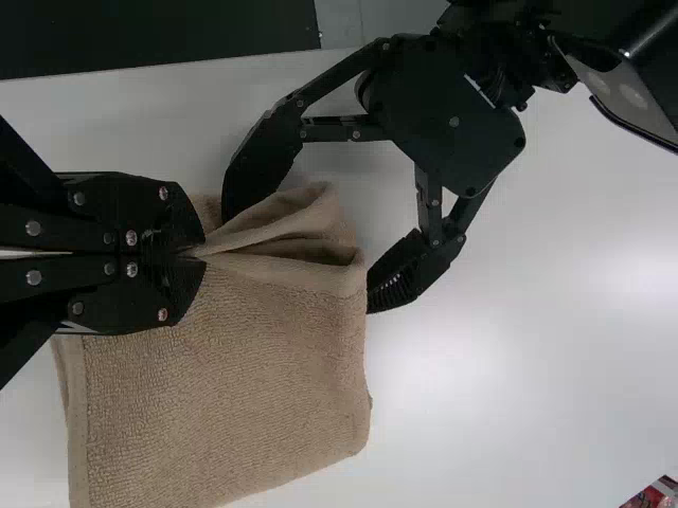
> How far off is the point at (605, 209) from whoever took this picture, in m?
0.415 meters
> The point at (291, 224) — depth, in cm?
21.7 centimeters
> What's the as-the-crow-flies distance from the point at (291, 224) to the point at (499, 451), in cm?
36.7 centimeters
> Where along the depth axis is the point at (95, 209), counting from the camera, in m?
0.122 meters
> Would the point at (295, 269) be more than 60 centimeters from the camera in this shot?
Nope
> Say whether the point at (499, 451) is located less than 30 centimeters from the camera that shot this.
Nope
